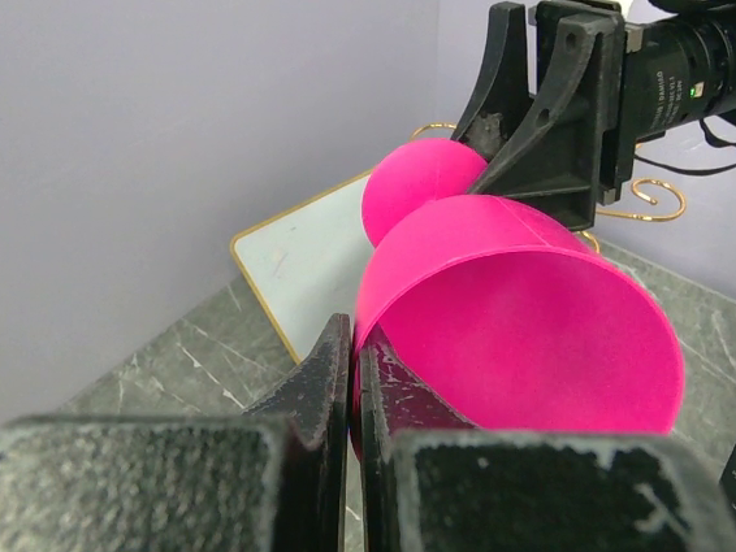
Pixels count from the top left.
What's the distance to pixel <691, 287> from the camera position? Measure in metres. 0.790 m
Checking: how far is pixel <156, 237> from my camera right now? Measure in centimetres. 69.1 cm
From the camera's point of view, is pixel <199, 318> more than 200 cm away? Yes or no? no
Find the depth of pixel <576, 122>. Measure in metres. 0.239 m
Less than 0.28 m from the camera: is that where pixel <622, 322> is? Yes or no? yes
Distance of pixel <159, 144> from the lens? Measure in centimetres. 62.7 cm
